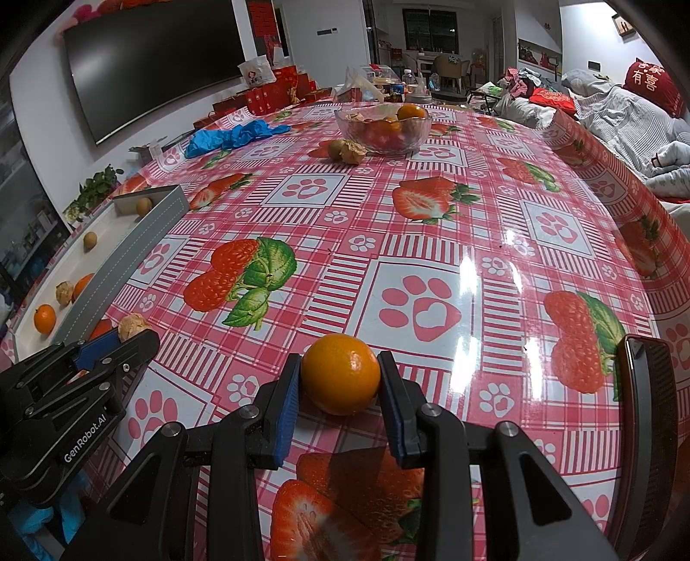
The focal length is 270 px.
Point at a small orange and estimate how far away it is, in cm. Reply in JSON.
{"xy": [341, 373], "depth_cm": 9.7}
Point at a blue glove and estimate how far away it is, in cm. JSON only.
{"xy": [205, 141], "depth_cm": 44.1}
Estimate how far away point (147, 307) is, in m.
0.18
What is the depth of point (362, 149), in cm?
26.5
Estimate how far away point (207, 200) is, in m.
0.28
